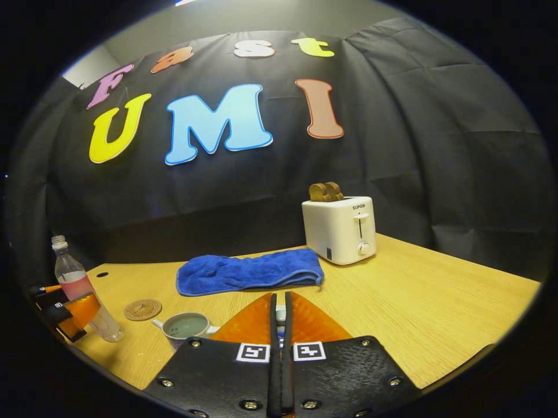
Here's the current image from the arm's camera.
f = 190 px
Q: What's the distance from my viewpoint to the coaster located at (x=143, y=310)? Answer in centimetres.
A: The coaster located at (x=143, y=310) sits about 24.1cm away.
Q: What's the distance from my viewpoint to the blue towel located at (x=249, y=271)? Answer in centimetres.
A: The blue towel located at (x=249, y=271) sits about 39.5cm away.
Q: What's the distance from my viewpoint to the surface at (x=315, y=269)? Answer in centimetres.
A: The surface at (x=315, y=269) sits about 34.5cm away.
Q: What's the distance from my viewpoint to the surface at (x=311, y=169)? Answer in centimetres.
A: The surface at (x=311, y=169) sits about 65.4cm away.
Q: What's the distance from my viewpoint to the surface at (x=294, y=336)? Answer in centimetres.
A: The surface at (x=294, y=336) sits about 7.6cm away.
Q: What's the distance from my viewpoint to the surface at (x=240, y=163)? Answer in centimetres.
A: The surface at (x=240, y=163) sits about 60.8cm away.
